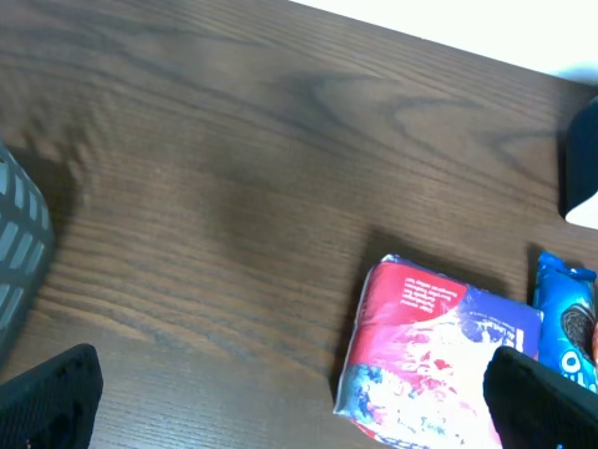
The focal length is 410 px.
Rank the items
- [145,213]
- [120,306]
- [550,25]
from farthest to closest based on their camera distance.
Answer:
[550,25] → [145,213] → [120,306]

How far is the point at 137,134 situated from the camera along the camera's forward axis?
1.154 ft

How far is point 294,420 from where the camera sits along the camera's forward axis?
1.002ft

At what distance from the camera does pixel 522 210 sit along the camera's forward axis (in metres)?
0.390

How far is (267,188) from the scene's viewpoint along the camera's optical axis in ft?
1.168

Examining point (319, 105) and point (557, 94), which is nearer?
point (319, 105)

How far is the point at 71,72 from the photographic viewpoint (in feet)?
1.177

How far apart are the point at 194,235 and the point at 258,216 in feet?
0.182

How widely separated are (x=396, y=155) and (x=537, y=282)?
16.7 cm

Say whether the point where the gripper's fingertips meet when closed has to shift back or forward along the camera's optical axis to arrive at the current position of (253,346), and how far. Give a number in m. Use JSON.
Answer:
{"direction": "forward", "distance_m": 0.221}

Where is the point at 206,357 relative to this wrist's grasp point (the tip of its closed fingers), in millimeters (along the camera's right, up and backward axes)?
(-69, -68, -213)

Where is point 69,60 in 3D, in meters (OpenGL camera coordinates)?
(-0.210, 0.149, -0.362)

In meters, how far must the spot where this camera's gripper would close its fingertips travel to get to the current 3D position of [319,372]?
0.239

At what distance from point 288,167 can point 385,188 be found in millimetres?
91

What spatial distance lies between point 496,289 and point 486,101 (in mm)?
195

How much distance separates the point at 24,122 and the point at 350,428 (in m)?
0.368

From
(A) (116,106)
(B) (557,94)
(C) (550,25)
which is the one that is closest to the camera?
(A) (116,106)

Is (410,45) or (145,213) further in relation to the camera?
(410,45)

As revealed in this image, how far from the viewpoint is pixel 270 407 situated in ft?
1.002

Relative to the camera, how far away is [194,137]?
14.14 inches

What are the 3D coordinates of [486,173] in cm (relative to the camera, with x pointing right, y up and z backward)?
(18.2, 4.9, -39.5)

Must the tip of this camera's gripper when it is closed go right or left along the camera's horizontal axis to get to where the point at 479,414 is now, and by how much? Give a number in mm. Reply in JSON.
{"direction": "right", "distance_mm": 119}

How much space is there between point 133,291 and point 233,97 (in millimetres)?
194

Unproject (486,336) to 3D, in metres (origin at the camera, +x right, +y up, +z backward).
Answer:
(0.129, -0.077, -0.280)

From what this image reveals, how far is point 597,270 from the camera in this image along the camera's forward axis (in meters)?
0.384

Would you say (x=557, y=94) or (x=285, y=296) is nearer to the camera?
(x=285, y=296)

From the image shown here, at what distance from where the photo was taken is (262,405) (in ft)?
1.000
